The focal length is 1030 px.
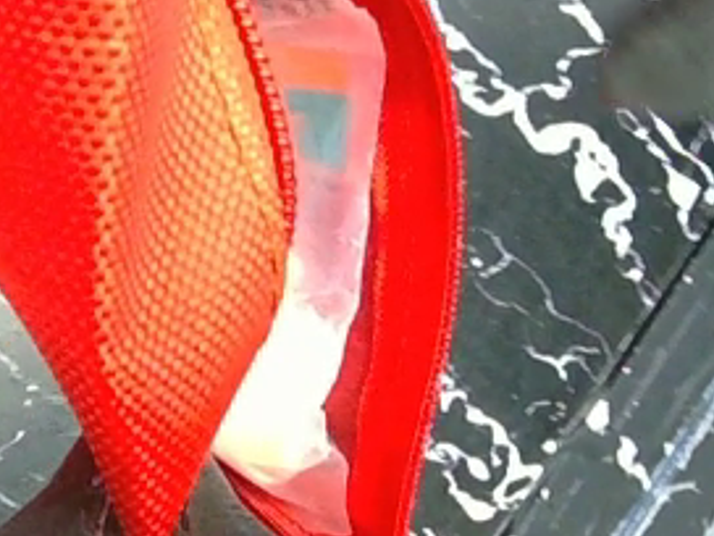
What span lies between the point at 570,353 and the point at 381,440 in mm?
329

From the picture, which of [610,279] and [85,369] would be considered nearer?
[85,369]

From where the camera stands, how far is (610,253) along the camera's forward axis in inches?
19.80

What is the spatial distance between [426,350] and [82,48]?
0.116 m

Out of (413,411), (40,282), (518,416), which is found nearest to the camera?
(40,282)

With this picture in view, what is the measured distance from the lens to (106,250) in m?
0.079

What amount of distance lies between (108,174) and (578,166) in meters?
0.422

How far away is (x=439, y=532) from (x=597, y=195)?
167 mm

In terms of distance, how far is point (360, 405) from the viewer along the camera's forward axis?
186 millimetres

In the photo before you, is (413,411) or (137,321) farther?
(413,411)

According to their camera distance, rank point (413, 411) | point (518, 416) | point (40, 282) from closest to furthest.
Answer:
1. point (40, 282)
2. point (413, 411)
3. point (518, 416)

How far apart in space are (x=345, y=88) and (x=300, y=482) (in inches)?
2.75

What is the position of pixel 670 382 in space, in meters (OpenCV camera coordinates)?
(0.153, 0.057, 0.546)

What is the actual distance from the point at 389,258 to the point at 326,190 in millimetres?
18

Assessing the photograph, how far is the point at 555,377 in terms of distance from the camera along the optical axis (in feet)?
1.637

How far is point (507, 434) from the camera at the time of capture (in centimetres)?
49.0

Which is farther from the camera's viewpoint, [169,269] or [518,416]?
[518,416]

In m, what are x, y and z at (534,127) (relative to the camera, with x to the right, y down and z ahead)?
(0.073, -0.059, 0.461)

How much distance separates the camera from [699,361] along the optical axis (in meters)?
0.554

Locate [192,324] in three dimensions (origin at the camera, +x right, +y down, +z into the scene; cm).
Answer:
(-1.4, 0.5, 8.8)

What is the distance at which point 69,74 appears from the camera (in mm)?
73

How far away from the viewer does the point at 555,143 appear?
0.470m

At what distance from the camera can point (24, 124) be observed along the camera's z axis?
7.6cm
